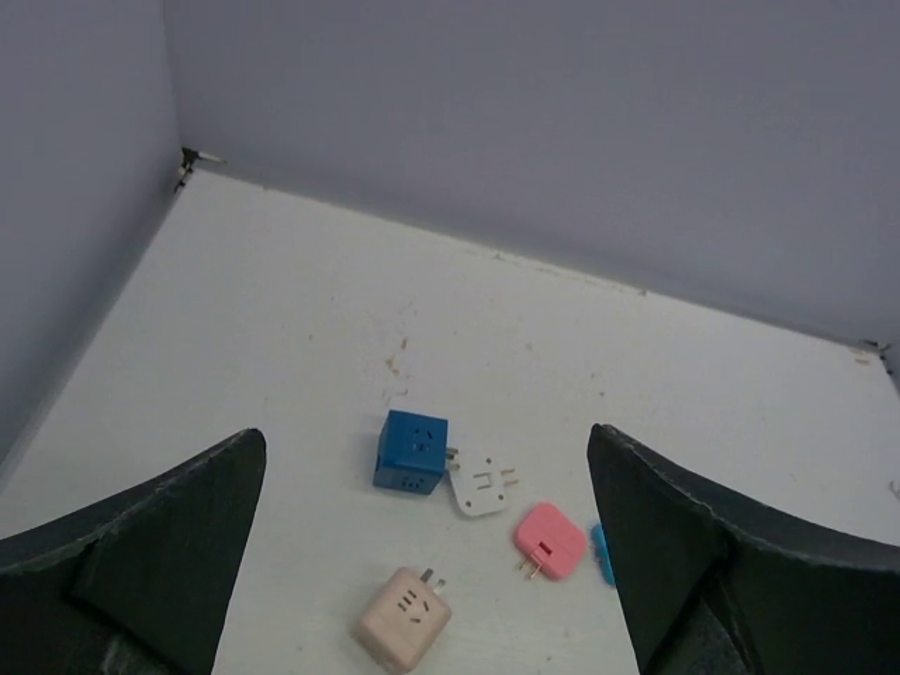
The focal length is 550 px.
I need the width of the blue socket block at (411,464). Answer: 6.2 cm
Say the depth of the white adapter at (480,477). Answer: 55.8 cm
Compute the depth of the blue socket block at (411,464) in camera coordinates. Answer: 49.9 cm
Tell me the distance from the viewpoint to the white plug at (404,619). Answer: 42.4 cm
